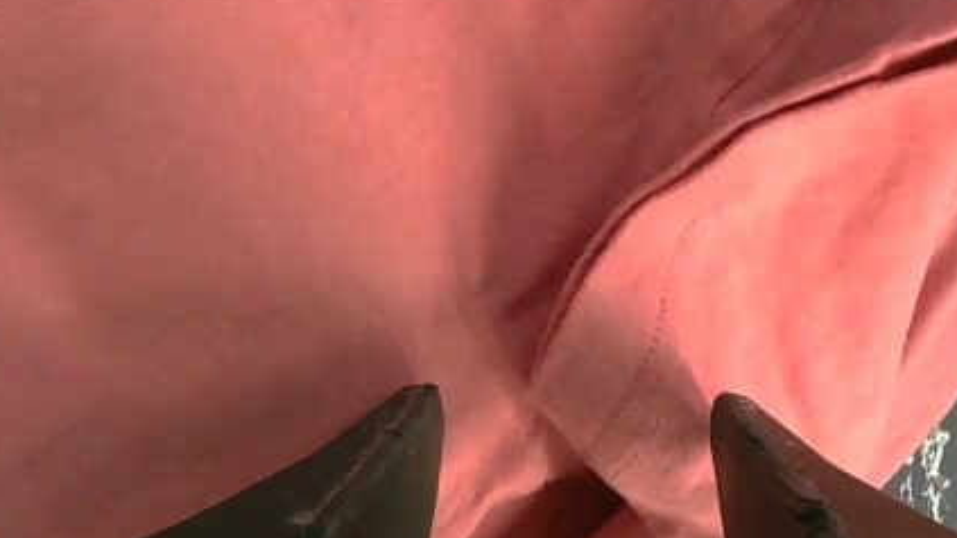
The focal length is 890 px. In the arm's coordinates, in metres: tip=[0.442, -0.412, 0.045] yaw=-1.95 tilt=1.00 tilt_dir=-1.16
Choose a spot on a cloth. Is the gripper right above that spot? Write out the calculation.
Cloth: at (575, 89)
Going straight down, the gripper lands at: (541, 402)
Error right in the picture ≈ 0.015 m
Error up in the picture ≈ 0.053 m
Picture right, in the arm's axes = (cos(yaw), sin(yaw)) = (cos(-1.95), sin(-1.95)) = (-0.370, -0.929)
Picture up, in the arm's axes = (-sin(yaw), cos(yaw)) = (0.929, -0.370)
Move = error right * picture right + error up * picture up = 0.015 * (-0.370, -0.929) + 0.053 * (0.929, -0.370) = (0.044, -0.034) m
Target = tip + move = (0.442, -0.412) + (0.044, -0.034) = (0.486, -0.446) m
Length of the move = sqrt(0.044^2 + (-0.034)^2) = 0.056 m
Lined up (within 0.02 m)? 0.056 >= 0.02, so no
